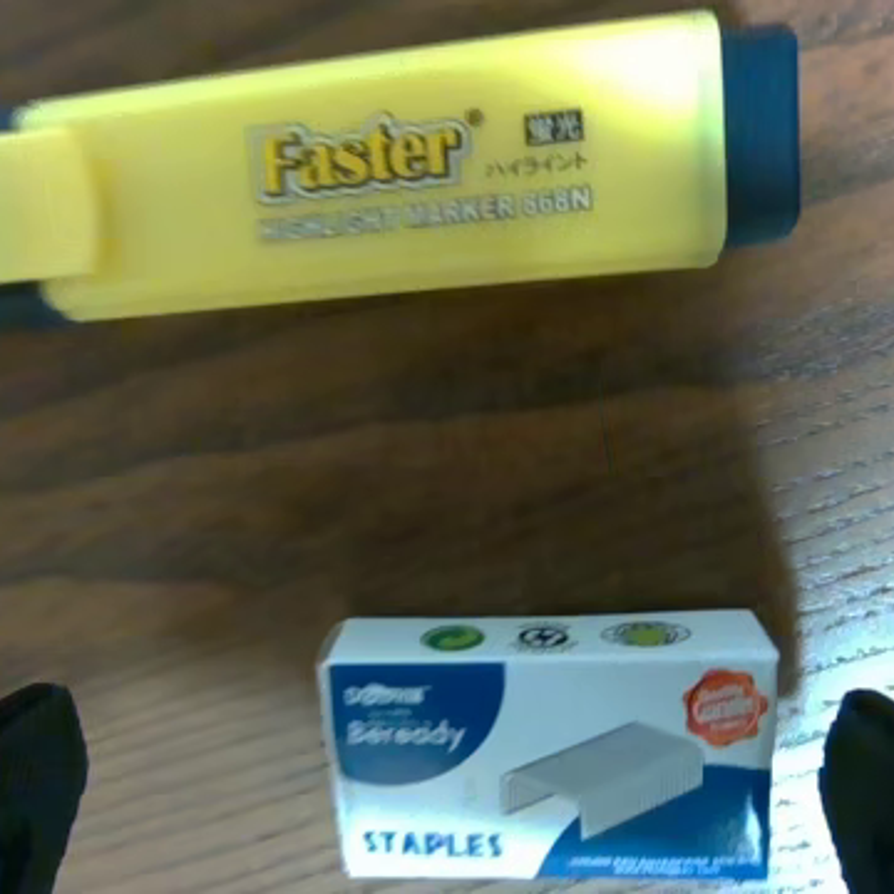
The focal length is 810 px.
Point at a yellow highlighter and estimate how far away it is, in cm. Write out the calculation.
Position in the image: (569, 150)
Endpoints: (257, 74), (286, 300)
Size in the image = √((286 − 257)² + (300 − 74)²) = 228 px
Physical size ≈ 2.4 cm
Distance = focal length × physical size ÷ size in the image = 810 × 2.4 ÷ 228 = 8.5 cm
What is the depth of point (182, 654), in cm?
11.2
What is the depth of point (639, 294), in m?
0.10
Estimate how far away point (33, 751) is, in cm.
8.6
